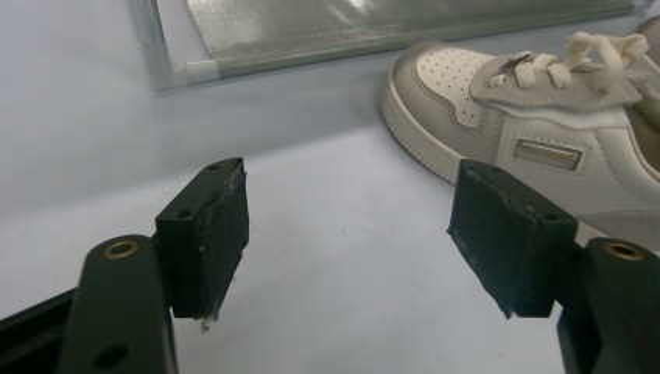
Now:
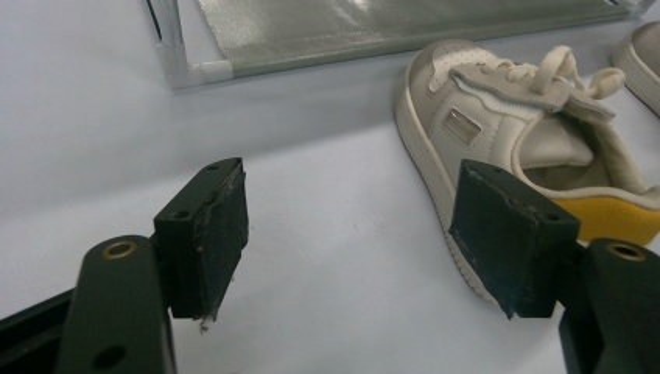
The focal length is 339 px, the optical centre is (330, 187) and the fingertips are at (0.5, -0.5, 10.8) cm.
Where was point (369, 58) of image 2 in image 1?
[362, 56]
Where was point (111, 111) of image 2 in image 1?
[92, 113]
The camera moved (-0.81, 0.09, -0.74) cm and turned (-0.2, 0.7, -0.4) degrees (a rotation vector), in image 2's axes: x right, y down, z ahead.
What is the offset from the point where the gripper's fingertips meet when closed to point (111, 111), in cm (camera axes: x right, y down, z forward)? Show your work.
In image 1: (92, 113)
Lens distortion: small
Corrected for the turn = (92, 113) rotated by (0.2, -0.7, 0.4) degrees = (86, 109)
Parallax in x = 86 − 111 = -25 px
Pixels from centre = 86 − 330 = -244 px
Depth = (focal length × move right − pixels from centre × move ahead) / parallax = (339 × (-0.81) − (-244) × (-0.74)) / (-25) = (-274.59 − 180.56) / (-25) = -455.15 / (-25) = 18.2 cm
Right of the camera = (x − centre x) × depth / focal length = (111 − 330) × 18.2 / 339 = -11.8 cm
Down from the camera = (y − centre y) × depth / focal length = (111 − 187) × 18.2 / 339 = -4.1 cm
From the fingertips = (right, down, depth) − fingertips = (-11.8, -4.1, 18.2) − (0.5, -0.5, 10.8) = (-12.3, -3.6, 7.4) cm
Between the fingers? no
